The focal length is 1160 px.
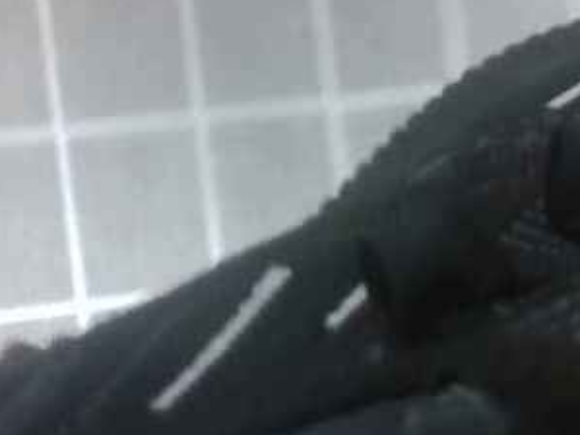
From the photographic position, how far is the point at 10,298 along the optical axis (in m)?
0.32

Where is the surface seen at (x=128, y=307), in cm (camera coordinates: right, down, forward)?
(-4.5, 2.5, 32.4)

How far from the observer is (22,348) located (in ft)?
1.01

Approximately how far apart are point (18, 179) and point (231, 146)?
0.06 m

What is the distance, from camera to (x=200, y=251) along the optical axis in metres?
0.33

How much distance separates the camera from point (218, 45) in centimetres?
33.5

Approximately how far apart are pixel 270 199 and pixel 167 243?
3.2cm

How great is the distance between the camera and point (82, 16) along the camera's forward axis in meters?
0.33

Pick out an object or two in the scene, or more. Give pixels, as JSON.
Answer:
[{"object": "laces", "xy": [555, 175]}]

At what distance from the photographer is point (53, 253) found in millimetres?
321

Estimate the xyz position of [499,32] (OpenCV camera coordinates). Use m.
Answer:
(0.062, -0.055, 0.351)

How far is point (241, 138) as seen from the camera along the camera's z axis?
33.4cm

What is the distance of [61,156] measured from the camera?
1.064 ft

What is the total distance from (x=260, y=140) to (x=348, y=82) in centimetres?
3.1
